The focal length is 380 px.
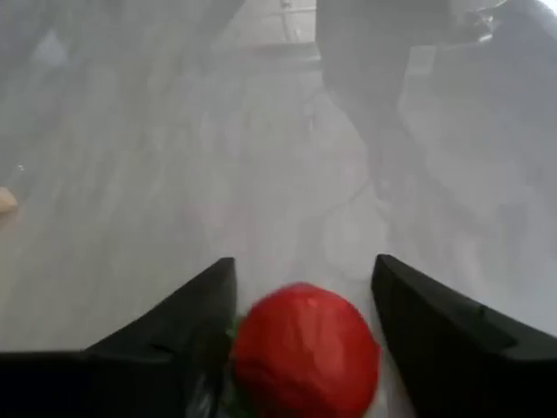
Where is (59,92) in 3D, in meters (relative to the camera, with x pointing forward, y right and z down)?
(0.200, -0.118, -0.063)

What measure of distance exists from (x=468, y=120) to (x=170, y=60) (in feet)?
0.522

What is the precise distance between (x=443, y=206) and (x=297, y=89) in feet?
0.302

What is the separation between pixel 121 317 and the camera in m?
0.113

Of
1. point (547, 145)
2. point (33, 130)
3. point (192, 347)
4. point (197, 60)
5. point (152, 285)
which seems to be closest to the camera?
point (192, 347)

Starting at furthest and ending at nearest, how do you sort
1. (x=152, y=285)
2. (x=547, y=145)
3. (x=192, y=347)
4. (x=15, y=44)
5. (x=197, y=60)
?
(x=15, y=44)
(x=197, y=60)
(x=547, y=145)
(x=152, y=285)
(x=192, y=347)

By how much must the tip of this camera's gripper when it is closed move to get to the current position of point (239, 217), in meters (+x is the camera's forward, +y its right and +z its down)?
(0.027, -0.022, -0.016)

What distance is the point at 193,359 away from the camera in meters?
0.066

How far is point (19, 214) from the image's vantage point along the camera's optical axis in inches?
5.62

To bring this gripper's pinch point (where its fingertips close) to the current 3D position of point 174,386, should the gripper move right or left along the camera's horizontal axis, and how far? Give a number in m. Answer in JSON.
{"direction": "left", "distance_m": 0.024}

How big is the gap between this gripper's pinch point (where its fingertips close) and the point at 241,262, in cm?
2.5

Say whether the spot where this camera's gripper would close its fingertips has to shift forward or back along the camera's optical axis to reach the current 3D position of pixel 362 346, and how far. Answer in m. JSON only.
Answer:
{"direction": "back", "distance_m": 0.028}

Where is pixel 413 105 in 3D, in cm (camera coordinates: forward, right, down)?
(17.3, 6.2, -4.7)

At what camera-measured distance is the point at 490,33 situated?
8.31 inches

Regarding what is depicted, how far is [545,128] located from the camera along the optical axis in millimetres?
158

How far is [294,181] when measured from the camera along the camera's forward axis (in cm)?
14.7

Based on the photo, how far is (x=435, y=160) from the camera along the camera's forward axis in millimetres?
150

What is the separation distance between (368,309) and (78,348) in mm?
86

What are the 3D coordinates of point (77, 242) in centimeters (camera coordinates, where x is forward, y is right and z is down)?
(13.3, -7.2, 1.2)

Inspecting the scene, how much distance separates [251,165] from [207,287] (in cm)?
7.9

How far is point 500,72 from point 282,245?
0.478 feet

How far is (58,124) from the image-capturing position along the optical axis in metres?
0.181

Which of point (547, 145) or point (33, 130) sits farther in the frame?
point (33, 130)

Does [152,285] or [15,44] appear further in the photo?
[15,44]

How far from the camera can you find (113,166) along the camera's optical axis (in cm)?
15.8

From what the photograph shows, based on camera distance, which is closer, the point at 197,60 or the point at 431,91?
the point at 431,91

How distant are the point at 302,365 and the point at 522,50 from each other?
0.207m
